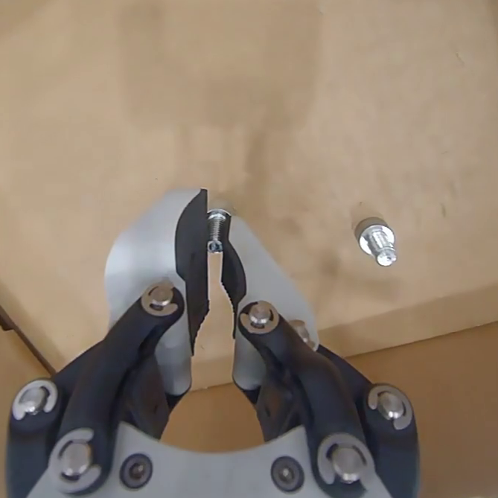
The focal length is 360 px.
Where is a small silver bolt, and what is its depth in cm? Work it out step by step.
Position in the image: (377, 239)
Edge pixels: (360, 221), (395, 260)
Span in pixels = sqrt((395 - 360)**2 + (260 - 221)**2) = 52 px
Physical span ~ 1.9 cm
Distance = focal length * physical span / span in pixels = 360 * 1.9 / 52 = 13.2 cm
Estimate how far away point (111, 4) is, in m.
0.122
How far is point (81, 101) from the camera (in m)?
0.138
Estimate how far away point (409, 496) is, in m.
0.060
